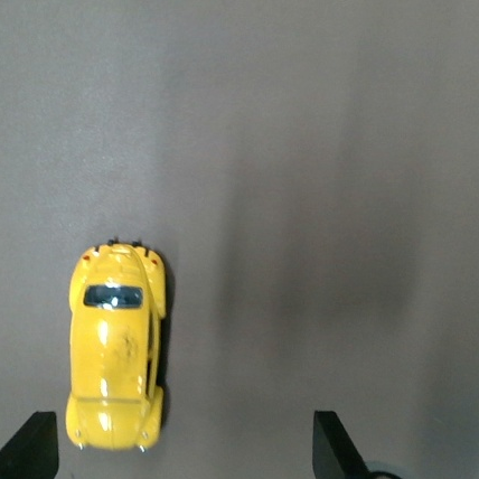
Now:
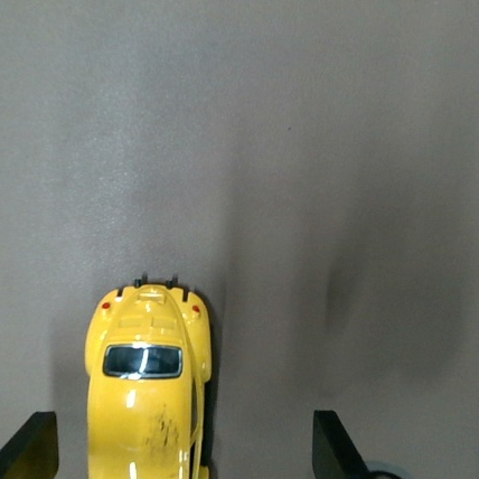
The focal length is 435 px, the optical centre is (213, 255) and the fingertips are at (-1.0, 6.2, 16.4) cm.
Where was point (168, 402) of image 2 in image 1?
[131, 325]
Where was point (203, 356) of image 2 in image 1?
[159, 297]
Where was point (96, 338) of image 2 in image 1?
[78, 281]
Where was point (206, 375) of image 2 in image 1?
[161, 312]
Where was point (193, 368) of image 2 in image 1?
[150, 304]
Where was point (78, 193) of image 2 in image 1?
[66, 171]
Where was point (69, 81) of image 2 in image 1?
[62, 85]
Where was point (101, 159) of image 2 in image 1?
[84, 145]
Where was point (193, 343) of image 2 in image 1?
[151, 286]
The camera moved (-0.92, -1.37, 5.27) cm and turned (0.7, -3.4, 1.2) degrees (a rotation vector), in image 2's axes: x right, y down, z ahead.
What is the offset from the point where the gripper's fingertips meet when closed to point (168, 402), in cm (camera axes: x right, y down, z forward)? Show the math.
Match in image 1: (131, 325)
Lens distortion: small
Without the rotation = (131, 325) rotated by (-0.7, 3.4, -1.2) degrees = (159, 331)
Disparity in y = 331 - 402 = -71 px
Pixels from centre = 331 - 255 = 76 px
Depth = (focal length × move down - pixels from centre × move ahead) / disparity = (435 × (-1.37) - 76 × 5.27) / (-71) = (-595.95 - 400.52) / (-71) = -996.47 / (-71) = 14.0 cm
Right of the camera = (x - centre x) × depth / focal length = (168 - 213) × 14.0 / 435 = -1.4 cm
Down from the camera = (y - centre y) × depth / focal length = (402 - 255) × 14.0 / 435 = 4.7 cm
Offset = (right, down, depth) - fingertips = (-1.4, 4.7, 14.0) - (-1.0, 6.2, 16.4) = (-0.4, -1.5, -2.4) cm
Would the fingertips close on that exact spot? maybe
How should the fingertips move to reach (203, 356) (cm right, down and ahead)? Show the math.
Match in image 1: (159, 297)
Lens distortion: small
Without the rotation = (159, 297) rotated by (-0.7, 3.4, -1.2) degrees = (186, 303)
Disparity in y = 303 - 356 = -53 px
Pixels from centre = 303 - 255 = 48 px
Depth = (focal length × move down - pixels from centre × move ahead) / disparity = (435 × (-1.37) - 48 × 5.27) / (-53) = (-595.95 - 252.96) / (-53) = -848.91 / (-53) = 16.0 cm
Right of the camera = (x - centre x) × depth / focal length = (203 - 213) × 16.0 / 435 = -0.4 cm
Down from the camera = (y - centre y) × depth / focal length = (356 - 255) × 16.0 / 435 = 3.7 cm
Offset = (right, down, depth) - fingertips = (-0.4, 3.7, 16.0) - (-1.0, 6.2, 16.4) = (0.6, -2.5, -0.4) cm
Would the fingertips close on that exact spot? no
